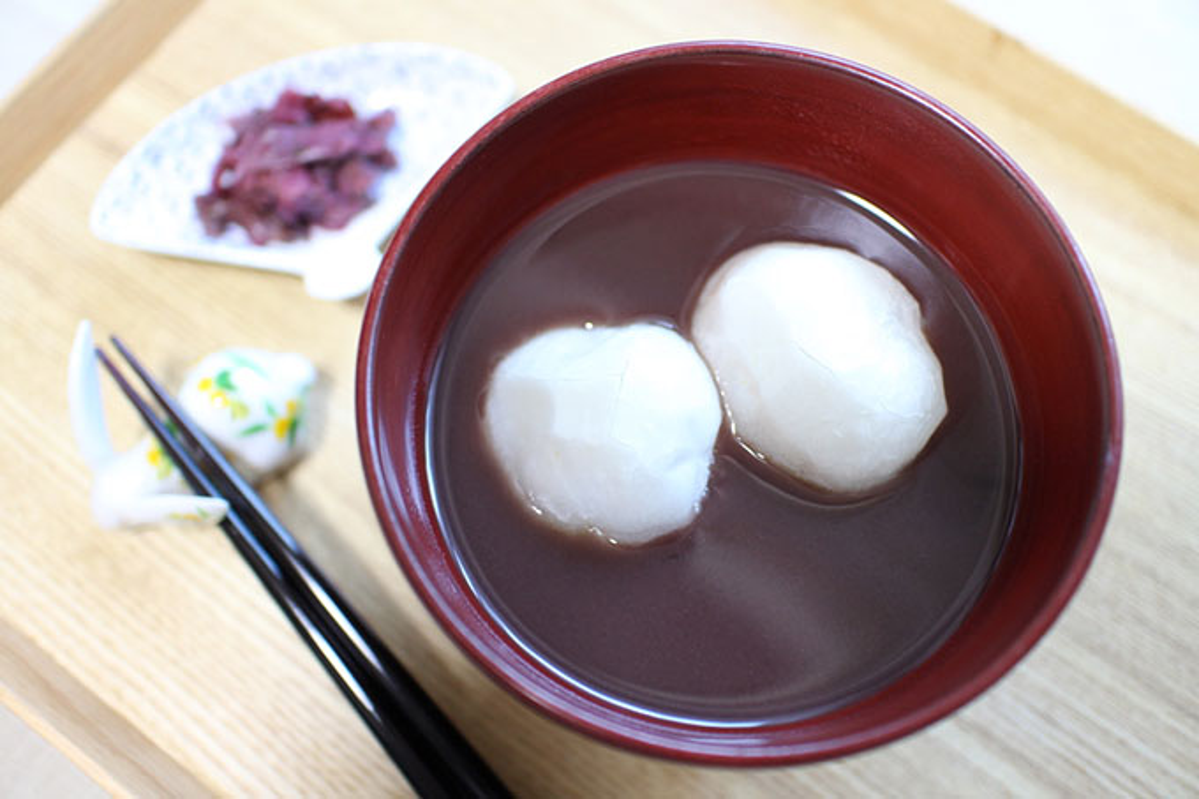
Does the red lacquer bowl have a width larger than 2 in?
Yes.

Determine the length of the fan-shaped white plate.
Approximately 3.9 in.

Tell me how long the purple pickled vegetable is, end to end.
Approximately 1.9 in.

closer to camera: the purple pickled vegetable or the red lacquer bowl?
The red lacquer bowl.

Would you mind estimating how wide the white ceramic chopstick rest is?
Approximately 1.9 in.

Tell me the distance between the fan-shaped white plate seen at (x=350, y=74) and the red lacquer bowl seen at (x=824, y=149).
Approximately 4.7 in.

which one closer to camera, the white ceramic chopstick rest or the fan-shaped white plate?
The white ceramic chopstick rest.

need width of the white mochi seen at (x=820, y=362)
Approximately 1.9 in.

